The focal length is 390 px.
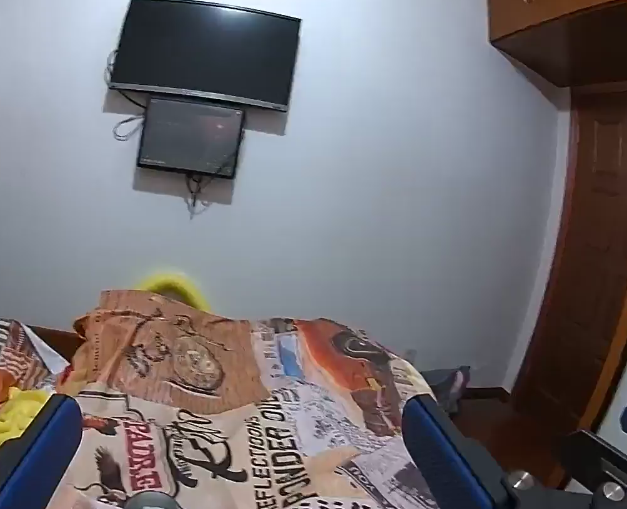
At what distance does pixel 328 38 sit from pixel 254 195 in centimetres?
81.0

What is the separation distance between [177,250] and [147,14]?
1.040 meters

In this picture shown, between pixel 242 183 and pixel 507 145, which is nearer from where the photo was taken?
pixel 242 183

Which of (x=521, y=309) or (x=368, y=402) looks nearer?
(x=368, y=402)

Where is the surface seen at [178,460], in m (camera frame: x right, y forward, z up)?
(-0.159, 0.403, -0.255)

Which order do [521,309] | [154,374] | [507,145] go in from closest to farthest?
[154,374]
[507,145]
[521,309]

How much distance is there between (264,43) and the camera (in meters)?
1.413

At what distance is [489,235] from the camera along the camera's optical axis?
6.426 ft

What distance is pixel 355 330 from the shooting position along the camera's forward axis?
3.456 ft

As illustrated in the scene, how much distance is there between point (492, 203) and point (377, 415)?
1.592 meters

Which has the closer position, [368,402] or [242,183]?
[368,402]

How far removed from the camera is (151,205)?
4.826ft

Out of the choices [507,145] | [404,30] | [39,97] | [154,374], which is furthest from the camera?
[507,145]

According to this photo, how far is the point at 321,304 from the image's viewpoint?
5.785ft

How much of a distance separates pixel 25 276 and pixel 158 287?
632 mm

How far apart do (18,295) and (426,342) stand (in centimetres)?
205.4

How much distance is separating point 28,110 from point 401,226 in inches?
70.01

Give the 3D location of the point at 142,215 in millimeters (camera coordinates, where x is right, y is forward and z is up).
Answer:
(-699, 1468, 172)

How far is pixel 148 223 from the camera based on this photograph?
148.1cm

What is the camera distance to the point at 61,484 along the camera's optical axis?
286mm

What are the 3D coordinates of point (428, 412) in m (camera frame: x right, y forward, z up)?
(0.034, 0.100, -0.044)

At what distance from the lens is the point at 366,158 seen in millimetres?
1690

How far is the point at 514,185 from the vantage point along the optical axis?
195.9 cm
